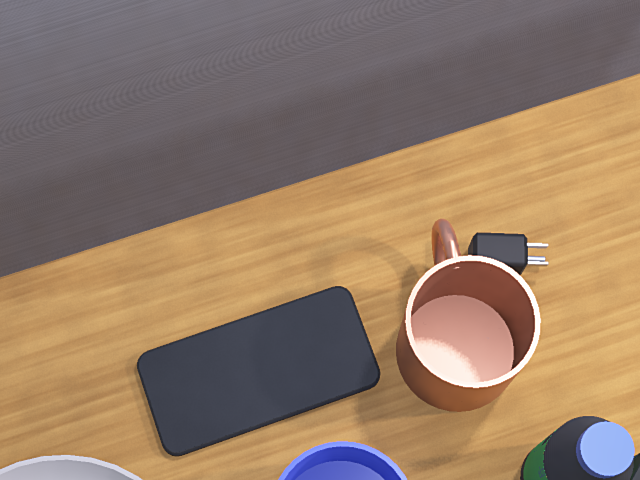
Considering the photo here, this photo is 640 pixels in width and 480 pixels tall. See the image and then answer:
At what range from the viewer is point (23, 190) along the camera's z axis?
61.23 inches

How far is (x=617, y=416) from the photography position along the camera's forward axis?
91.7cm

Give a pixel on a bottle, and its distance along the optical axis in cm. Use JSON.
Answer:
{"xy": [582, 452], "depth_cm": 75.8}

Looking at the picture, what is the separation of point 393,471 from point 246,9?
60.6 cm

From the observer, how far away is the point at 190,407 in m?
0.907

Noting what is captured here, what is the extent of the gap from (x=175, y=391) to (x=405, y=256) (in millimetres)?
183

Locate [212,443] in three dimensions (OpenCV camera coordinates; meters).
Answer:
(-0.071, 0.135, 0.902)

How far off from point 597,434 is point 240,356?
0.860 feet

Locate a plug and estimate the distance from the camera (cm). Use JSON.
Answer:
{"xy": [506, 250], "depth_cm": 91.2}

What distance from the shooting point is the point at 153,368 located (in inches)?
35.99

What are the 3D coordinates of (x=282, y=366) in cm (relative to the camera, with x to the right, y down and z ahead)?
(-2.5, 8.5, 91.5)

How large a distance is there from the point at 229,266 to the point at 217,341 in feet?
0.182

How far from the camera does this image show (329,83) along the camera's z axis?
5.115 ft

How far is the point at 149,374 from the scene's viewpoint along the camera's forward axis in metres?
0.913

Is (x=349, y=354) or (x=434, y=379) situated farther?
(x=349, y=354)

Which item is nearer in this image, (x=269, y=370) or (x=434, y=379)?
(x=434, y=379)

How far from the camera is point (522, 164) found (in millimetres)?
966

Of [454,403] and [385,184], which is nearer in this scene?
[454,403]

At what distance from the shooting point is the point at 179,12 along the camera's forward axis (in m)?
1.268
